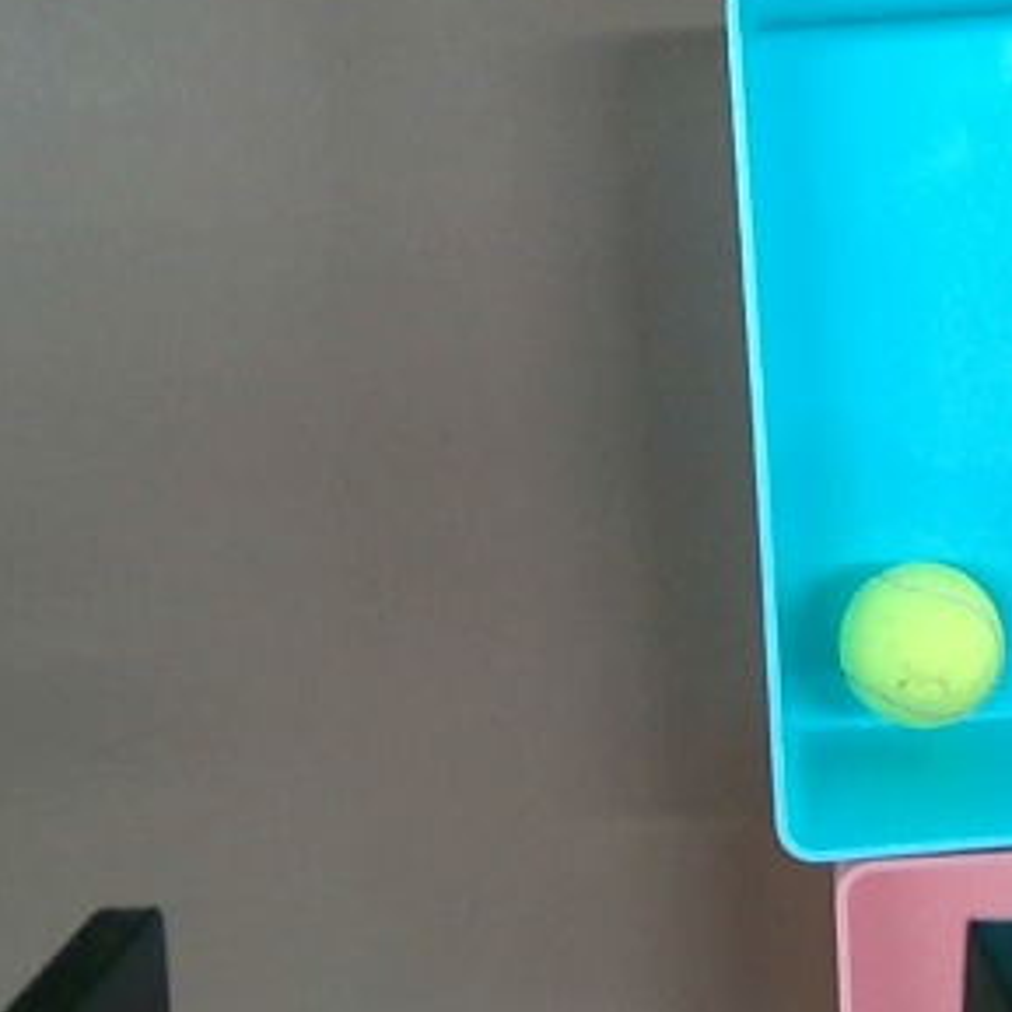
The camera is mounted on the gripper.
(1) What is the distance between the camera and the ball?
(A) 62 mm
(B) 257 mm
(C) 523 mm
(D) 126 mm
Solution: (C)
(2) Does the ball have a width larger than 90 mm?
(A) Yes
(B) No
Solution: (B)
